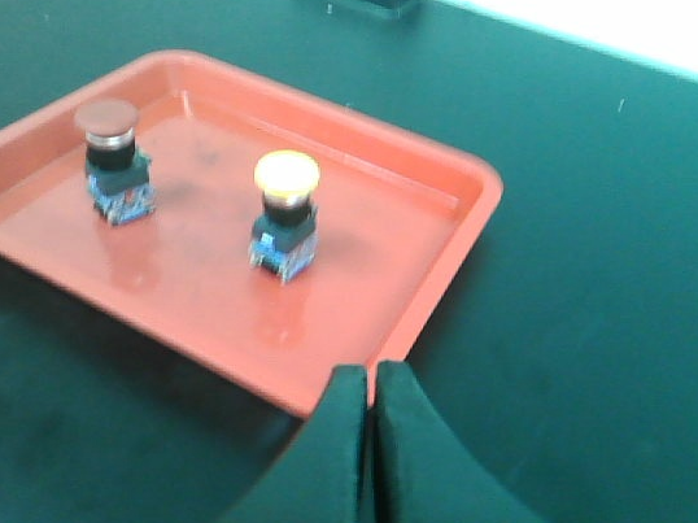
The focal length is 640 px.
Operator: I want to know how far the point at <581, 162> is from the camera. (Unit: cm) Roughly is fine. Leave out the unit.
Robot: 57
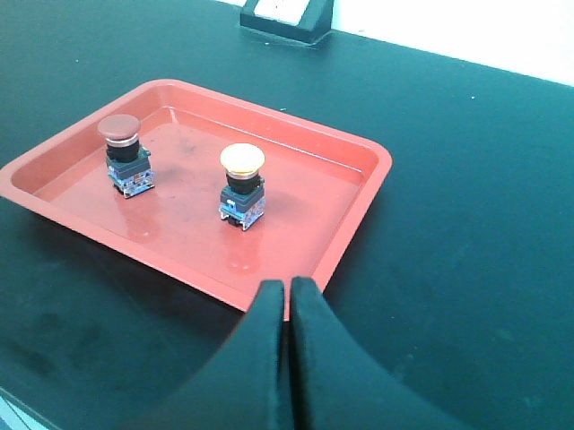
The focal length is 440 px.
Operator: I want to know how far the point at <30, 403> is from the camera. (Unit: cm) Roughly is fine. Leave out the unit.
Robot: 30
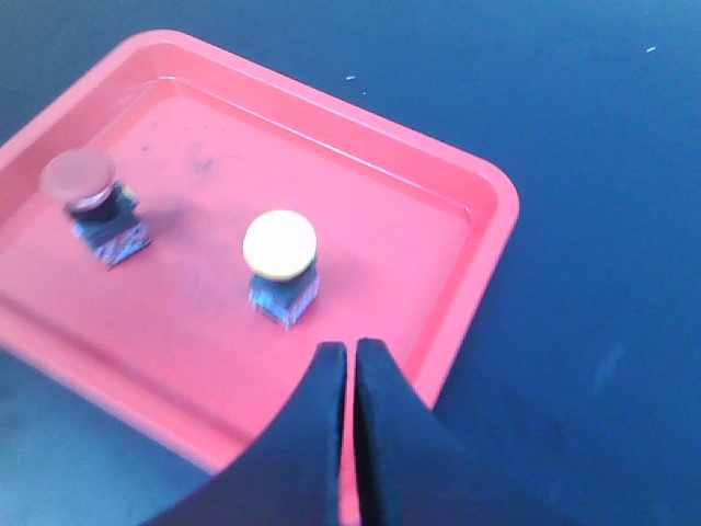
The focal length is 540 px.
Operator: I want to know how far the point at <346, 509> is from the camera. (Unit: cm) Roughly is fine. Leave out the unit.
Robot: 29
